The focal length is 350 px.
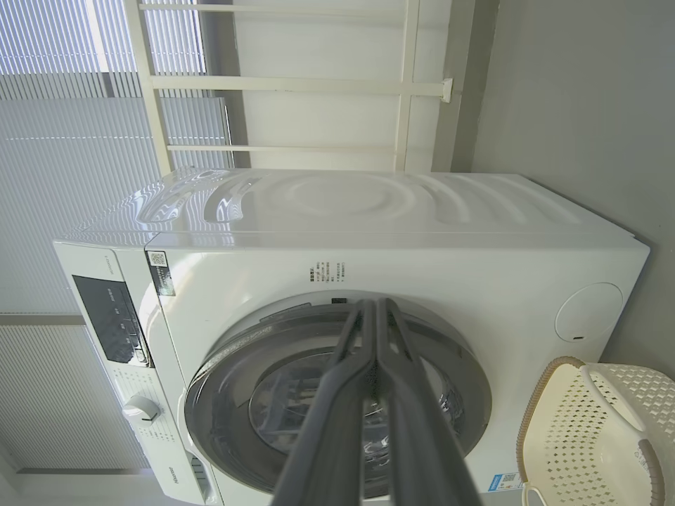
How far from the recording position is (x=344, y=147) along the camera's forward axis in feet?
3.652

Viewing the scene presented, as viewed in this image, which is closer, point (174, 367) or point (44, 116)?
point (174, 367)

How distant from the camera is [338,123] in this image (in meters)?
1.104

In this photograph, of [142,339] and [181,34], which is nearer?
[142,339]

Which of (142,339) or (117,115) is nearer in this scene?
(142,339)

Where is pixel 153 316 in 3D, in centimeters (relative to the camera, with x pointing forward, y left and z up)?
(43.0, 21.8, -7.5)

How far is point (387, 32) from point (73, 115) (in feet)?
3.309

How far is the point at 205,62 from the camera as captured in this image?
1.036 metres

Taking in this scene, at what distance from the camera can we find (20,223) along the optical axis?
129.4cm

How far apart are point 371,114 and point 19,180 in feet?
3.969

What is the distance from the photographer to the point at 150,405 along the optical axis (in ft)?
1.591

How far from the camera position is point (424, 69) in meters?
1.054

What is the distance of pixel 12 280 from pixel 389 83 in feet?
5.199

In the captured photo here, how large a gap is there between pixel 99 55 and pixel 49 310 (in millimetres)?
1019

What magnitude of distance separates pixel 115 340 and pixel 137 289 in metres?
0.086

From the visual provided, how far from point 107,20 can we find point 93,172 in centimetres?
47.3

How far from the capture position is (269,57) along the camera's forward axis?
1033 mm

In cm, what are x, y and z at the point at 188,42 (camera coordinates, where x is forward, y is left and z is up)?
(101.7, 42.8, 60.6)

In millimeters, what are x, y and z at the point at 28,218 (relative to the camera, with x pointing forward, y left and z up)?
(1287, 1096, 124)

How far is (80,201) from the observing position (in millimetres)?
1261

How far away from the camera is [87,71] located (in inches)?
42.56
